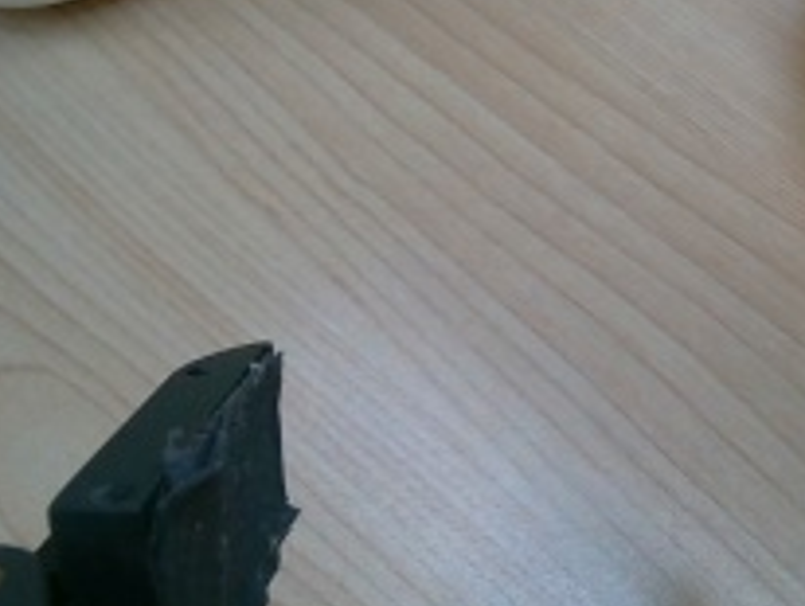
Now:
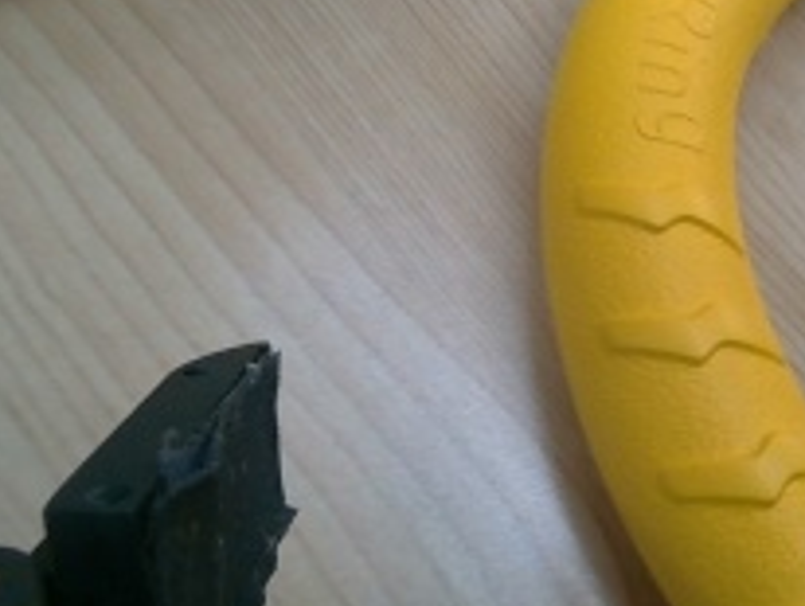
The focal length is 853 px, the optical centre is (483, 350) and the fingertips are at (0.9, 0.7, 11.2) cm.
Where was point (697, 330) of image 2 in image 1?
out of view
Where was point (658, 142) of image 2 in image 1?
out of view
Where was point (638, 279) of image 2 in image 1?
out of view
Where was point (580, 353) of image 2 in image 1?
out of view
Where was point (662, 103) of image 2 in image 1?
out of view
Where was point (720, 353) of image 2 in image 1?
out of view
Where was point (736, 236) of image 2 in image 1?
out of view
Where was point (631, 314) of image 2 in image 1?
out of view
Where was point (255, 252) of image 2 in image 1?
[559, 138]
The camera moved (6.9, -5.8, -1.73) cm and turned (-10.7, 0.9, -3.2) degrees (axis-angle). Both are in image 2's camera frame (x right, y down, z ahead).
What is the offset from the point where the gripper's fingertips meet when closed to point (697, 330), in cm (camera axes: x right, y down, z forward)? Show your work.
In image 1: out of view, so can't triangulate
Estimated depth ≈ 14.7 cm
Right of the camera = (x - centre x) * depth / focal length = (697 - 483) * 14.7 / 853 = 3.7 cm
Down from the camera = (y - centre y) * depth / focal length = (330 - 350) * 14.7 / 853 = -0.3 cm
From the fingertips = (right, down, depth) - fingertips = (3.7, -0.3, 14.7) - (0.9, 0.7, 11.2) = (2.8, -1.0, 3.5) cm
Between the fingers? no
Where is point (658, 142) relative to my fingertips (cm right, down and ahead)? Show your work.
In image 1: out of view, so can't triangulate
Estimated depth ≈ 16.1 cm
Right of the camera = (x - centre x) * depth / focal length = (658 - 483) * 16.1 / 853 = 3.3 cm
Down from the camera = (y - centre y) * depth / focal length = (142 - 350) * 16.1 / 853 = -3.9 cm
From the fingertips = (right, down, depth) - fingertips = (3.3, -3.9, 16.1) - (0.9, 0.7, 11.2) = (2.4, -4.6, 4.9) cm
Between the fingers? no
